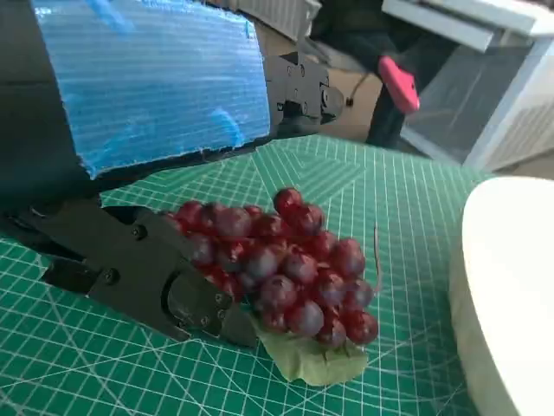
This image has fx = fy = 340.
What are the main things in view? Red grapes, a green leaf, a green grid mat, a white rounded object, a black gripper with blue tape
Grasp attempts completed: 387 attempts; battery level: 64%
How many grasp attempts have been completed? 387 attempts have been completed.
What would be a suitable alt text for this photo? A black robot gripper with blue tape reaches toward a bunch of red grapes on a green cutting mat.
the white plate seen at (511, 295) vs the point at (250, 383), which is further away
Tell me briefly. That would be the white plate seen at (511, 295).
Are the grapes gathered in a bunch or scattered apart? The grapes are gathered together in a bunch.
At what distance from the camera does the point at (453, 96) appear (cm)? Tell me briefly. Estimated at 177.8 centimeters.
